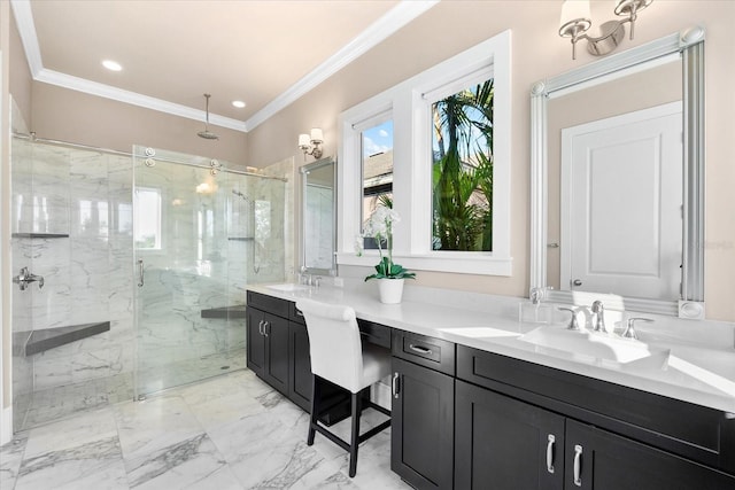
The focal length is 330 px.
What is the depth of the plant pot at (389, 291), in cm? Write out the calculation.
Endpoints: (377, 283), (404, 283)
True size: about 16.8 cm
Size in the image = 404 - 377 = 27 px
Depth = focal length * true size / size in the image = 330 * 16.8 / 27 = 205.3 cm
